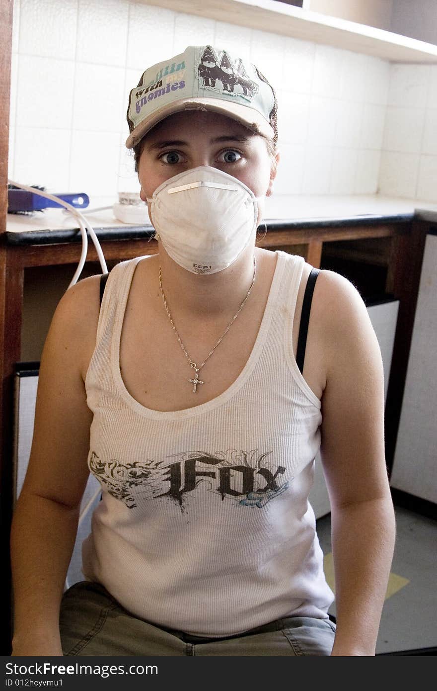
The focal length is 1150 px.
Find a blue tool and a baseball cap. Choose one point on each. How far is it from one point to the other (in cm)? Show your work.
Blue tool: pixel (41, 202), depth ≈ 187.9 cm
Baseball cap: pixel (203, 91), depth ≈ 139.6 cm
Gap across the image ≈ 28.0 cm
Depth gap = 187.9 - 139.6 = 48.3 cm
Total distance = √(gap across the image² + depth gap²) = √(28.0² + 48.3²) = 55.8 cm
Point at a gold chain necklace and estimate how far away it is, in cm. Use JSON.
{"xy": [210, 352], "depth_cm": 146.8}
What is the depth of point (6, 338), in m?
1.716
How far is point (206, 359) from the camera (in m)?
1.464
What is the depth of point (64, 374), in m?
1.471
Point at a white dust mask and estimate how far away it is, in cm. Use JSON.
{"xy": [203, 218], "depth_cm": 139.2}
